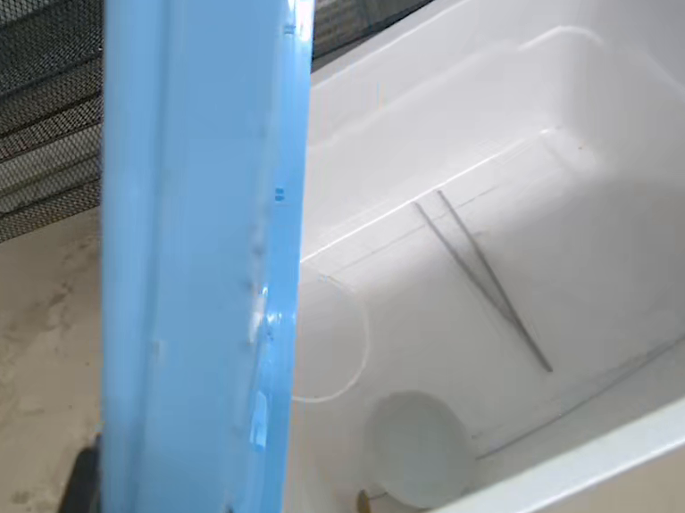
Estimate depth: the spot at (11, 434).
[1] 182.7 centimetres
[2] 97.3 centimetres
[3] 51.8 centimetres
3
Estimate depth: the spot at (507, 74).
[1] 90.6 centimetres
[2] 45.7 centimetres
2
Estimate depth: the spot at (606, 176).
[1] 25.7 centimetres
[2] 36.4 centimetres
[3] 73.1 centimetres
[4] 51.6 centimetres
4
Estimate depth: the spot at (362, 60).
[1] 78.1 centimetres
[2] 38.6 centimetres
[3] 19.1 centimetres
2
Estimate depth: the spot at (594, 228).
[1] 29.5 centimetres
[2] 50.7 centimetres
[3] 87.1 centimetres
2
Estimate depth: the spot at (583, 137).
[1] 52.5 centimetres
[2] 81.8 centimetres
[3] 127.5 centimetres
1
